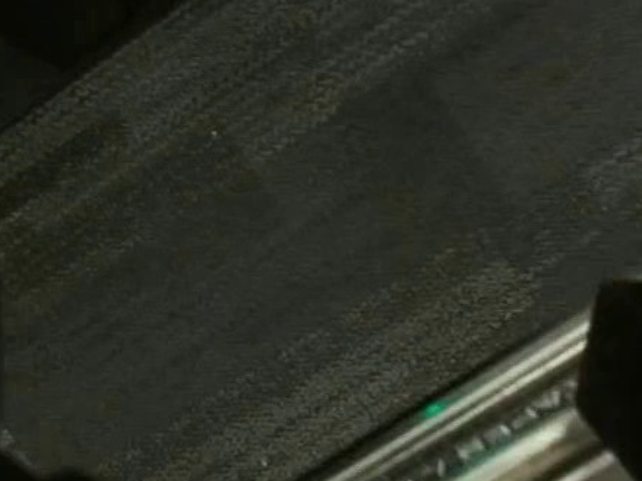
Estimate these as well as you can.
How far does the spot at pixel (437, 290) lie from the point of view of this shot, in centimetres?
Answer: 110.9 centimetres
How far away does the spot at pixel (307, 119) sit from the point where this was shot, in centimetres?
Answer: 109.6 centimetres
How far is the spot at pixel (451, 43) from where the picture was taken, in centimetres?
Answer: 110.4 centimetres
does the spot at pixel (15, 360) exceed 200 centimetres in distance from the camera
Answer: no
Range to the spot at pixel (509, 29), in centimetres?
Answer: 110.7 centimetres
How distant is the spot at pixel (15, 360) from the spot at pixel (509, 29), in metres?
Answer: 0.593 metres
